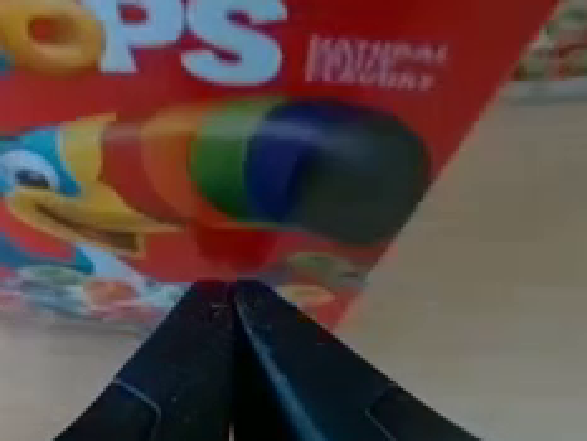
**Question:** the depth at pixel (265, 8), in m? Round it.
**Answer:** 0.06 m

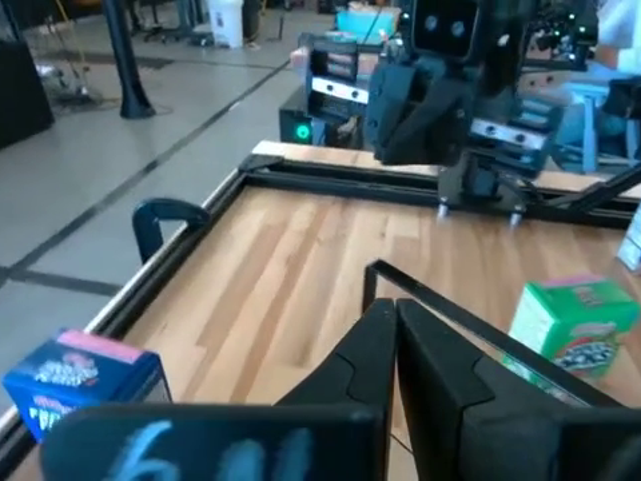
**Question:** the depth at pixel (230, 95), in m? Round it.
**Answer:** 4.26 m

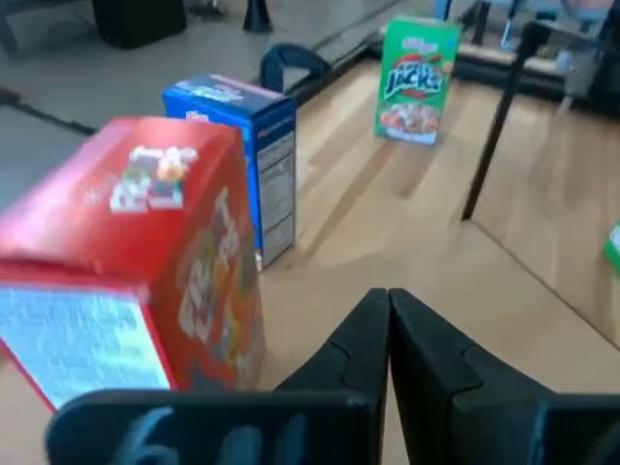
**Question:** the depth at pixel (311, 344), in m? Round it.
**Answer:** 0.22 m

